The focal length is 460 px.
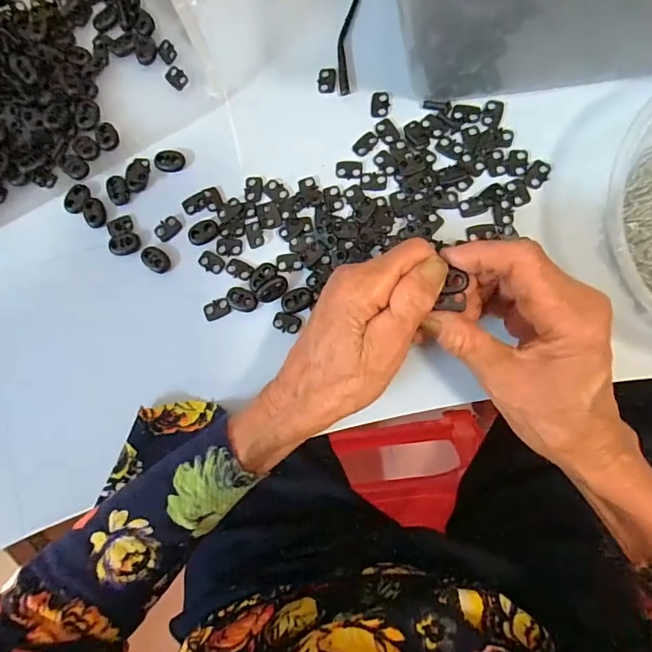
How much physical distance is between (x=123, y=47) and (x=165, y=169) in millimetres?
101

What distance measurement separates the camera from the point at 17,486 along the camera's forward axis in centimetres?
53.3

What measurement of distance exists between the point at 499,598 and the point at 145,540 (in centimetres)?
25.9

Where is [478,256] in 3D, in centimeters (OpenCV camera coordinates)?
(7.8, -3.5, 23.5)

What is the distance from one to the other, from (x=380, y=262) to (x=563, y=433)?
12.4 centimetres

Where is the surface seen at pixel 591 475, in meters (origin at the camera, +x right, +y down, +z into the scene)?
(0.132, 0.074, 0.231)

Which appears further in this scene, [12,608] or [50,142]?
[50,142]

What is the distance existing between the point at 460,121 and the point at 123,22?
257 millimetres

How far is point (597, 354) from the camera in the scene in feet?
0.71

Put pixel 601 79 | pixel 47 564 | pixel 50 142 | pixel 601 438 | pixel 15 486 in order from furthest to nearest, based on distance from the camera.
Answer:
pixel 15 486
pixel 50 142
pixel 601 79
pixel 47 564
pixel 601 438

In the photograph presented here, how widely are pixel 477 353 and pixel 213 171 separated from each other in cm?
22.0

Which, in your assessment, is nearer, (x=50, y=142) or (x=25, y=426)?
(x=50, y=142)

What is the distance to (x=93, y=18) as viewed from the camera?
352mm

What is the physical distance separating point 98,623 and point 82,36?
1.296ft

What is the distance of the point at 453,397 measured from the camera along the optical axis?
0.941 ft

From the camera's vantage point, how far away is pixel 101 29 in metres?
0.35

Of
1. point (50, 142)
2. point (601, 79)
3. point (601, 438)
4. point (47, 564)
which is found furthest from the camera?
point (50, 142)

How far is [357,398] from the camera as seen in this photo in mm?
237

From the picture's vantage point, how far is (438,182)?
1.009 feet

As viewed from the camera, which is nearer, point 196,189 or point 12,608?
point 12,608

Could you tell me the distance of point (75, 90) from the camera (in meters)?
0.33

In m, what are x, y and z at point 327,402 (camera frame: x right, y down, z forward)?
(0.001, 0.039, 0.236)

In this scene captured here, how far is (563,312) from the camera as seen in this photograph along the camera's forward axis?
216 millimetres
